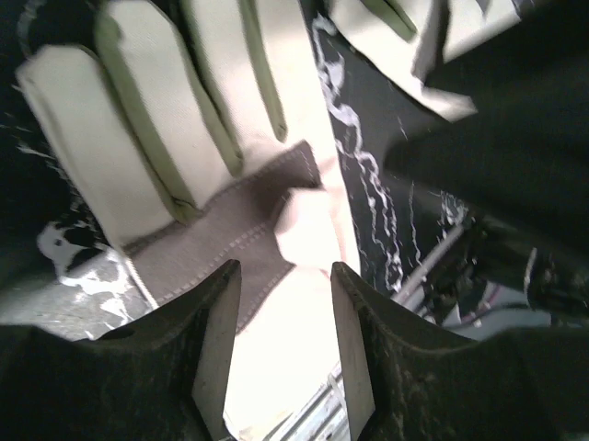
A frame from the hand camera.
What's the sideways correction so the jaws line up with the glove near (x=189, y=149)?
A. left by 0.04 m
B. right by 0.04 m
A
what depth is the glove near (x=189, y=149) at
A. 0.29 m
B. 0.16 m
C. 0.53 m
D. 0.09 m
B
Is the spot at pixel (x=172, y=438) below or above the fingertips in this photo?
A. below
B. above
A
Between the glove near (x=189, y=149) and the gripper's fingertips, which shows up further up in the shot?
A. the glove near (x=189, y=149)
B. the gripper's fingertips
A
